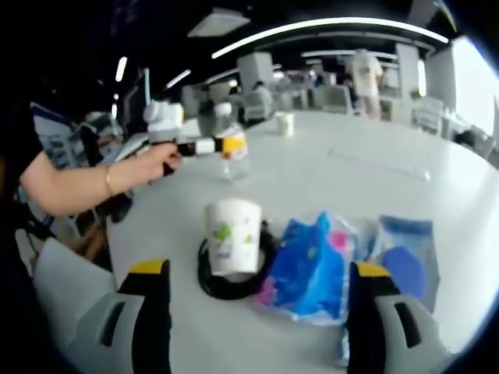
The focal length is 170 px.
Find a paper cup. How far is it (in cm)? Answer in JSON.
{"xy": [232, 220], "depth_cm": 18.0}
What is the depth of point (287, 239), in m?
0.210
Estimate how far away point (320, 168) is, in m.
0.366
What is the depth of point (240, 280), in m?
0.186
